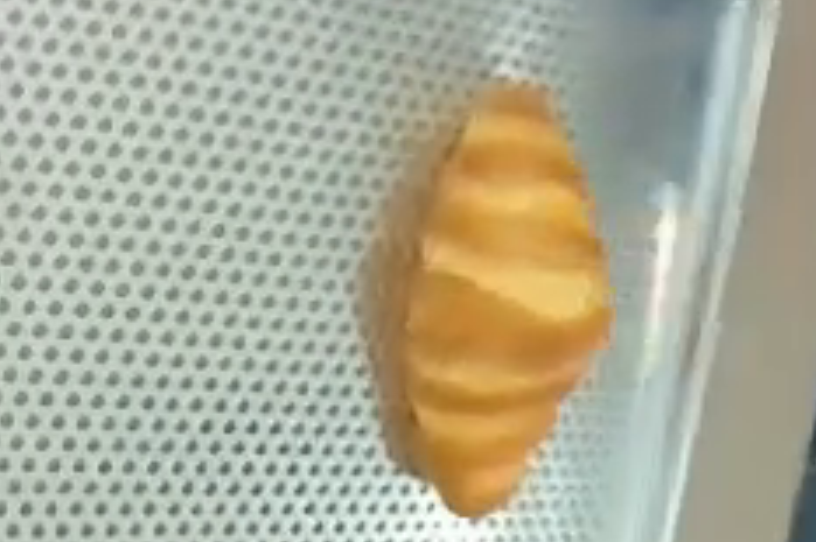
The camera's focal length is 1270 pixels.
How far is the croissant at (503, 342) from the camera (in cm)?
42.5
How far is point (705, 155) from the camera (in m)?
0.485
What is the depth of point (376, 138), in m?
0.405
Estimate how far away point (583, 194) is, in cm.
41.5
